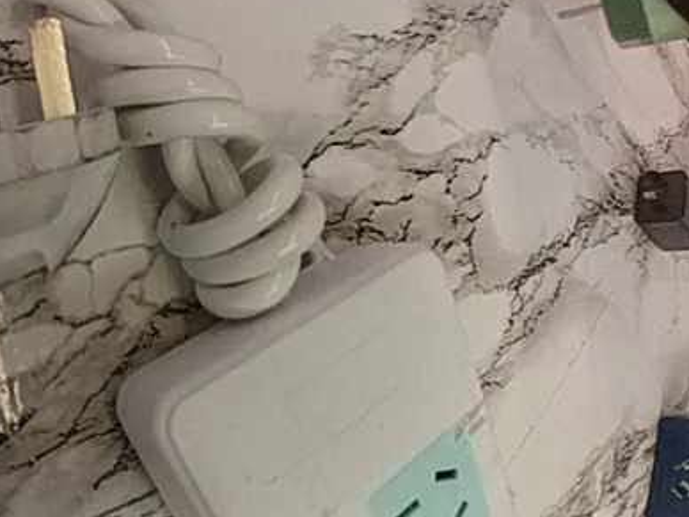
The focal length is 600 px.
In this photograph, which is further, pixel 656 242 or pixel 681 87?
pixel 681 87

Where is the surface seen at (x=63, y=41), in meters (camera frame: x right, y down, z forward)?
(-0.051, -0.042, 0.098)

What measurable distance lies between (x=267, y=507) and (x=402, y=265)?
0.059 m

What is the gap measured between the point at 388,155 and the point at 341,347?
7.3cm

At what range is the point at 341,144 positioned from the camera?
164 millimetres

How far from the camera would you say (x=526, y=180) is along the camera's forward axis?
0.216 meters

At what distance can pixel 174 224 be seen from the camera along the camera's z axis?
12.0 centimetres

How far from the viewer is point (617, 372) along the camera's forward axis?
0.257m

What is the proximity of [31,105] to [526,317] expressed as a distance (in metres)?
0.173

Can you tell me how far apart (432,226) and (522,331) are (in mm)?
58

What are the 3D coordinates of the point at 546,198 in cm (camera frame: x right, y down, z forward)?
(7.8, -2.4, 22.4)

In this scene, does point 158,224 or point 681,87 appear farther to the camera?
point 681,87

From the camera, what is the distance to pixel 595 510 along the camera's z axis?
24.5cm

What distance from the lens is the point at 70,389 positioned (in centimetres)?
11.5

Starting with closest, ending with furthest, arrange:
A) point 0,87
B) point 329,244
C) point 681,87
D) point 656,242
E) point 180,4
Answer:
point 0,87, point 180,4, point 329,244, point 656,242, point 681,87

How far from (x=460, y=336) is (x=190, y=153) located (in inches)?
2.98

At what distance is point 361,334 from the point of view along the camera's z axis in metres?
0.124

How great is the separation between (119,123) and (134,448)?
0.070 metres

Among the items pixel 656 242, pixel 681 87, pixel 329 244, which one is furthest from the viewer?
pixel 681 87

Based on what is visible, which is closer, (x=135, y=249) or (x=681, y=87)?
(x=135, y=249)

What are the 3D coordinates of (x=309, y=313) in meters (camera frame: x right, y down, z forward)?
(-0.007, 0.011, 0.117)

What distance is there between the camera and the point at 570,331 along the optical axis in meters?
0.230

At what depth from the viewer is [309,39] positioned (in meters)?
0.160
